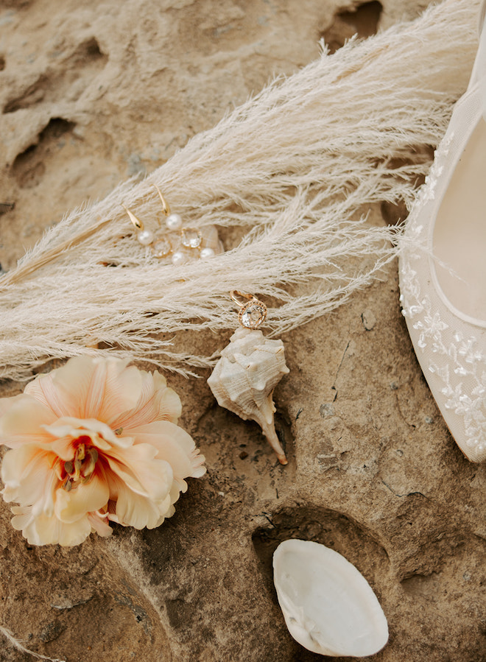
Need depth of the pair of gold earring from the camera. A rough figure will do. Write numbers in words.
thirty-two centimetres

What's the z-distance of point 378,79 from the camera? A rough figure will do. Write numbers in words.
thirty-one centimetres

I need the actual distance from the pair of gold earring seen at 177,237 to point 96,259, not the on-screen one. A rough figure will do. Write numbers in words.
three centimetres

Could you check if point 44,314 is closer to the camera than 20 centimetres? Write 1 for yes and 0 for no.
0

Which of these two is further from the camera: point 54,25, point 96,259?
point 54,25

